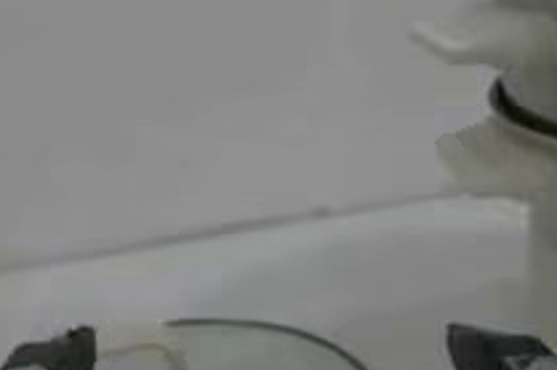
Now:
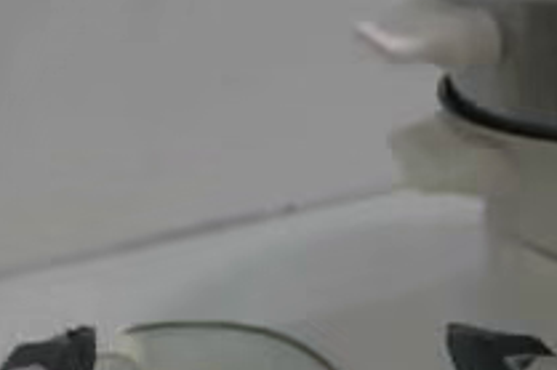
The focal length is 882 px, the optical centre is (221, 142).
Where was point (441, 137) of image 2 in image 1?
[490, 140]
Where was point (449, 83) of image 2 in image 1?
[500, 87]
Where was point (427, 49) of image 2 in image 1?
[484, 51]
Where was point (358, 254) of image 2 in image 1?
[393, 259]
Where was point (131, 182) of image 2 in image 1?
[166, 177]
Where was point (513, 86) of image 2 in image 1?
out of view
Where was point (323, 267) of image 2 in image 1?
[357, 271]
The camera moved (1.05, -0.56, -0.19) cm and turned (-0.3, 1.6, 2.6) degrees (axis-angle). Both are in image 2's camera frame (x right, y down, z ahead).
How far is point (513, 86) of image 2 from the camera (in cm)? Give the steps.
Match in image 1: out of view, so can't triangulate
Depth by eye ≈ 35.5 cm
